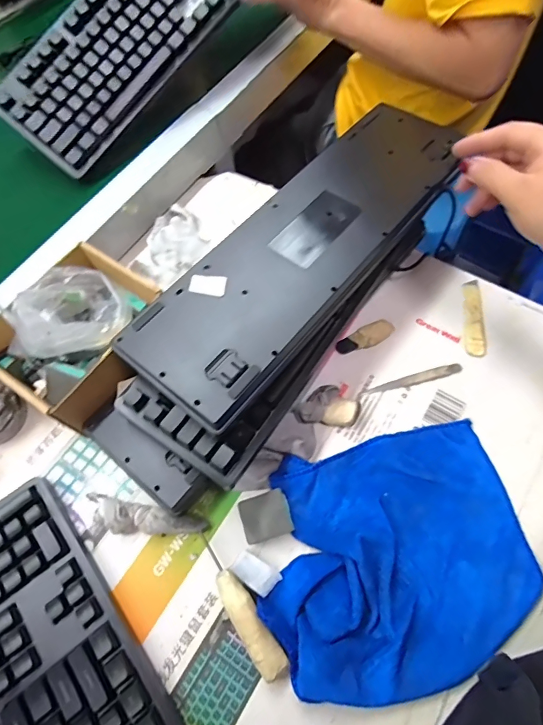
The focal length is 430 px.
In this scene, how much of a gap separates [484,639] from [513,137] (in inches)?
16.35

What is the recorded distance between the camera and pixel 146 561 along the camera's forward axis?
1.308 feet

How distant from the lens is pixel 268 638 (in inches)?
13.85

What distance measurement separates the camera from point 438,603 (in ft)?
1.219

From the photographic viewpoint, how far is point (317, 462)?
1.374 feet

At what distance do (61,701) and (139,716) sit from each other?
6.4 cm

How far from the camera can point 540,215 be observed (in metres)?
0.329

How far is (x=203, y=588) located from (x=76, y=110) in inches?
21.58

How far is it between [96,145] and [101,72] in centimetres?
8.4

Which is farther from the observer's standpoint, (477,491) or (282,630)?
(477,491)

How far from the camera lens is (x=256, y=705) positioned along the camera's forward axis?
13.84 inches

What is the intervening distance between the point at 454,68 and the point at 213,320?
459 millimetres

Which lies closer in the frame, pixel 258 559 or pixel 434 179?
pixel 258 559

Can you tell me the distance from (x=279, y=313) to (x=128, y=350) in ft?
0.450

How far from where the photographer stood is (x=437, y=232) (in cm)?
52.9

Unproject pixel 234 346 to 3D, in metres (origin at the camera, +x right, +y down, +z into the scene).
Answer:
(-0.032, -0.014, 0.369)

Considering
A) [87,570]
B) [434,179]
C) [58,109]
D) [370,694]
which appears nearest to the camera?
[370,694]

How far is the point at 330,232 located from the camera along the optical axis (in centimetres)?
42.5

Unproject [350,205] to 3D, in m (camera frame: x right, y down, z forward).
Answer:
(0.083, -0.164, 0.447)

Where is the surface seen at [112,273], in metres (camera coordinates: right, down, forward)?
(-0.169, -0.095, 0.454)

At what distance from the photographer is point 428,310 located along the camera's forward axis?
502 millimetres

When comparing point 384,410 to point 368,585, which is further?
point 384,410

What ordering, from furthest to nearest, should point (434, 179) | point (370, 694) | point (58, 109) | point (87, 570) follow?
point (58, 109) > point (434, 179) > point (87, 570) > point (370, 694)
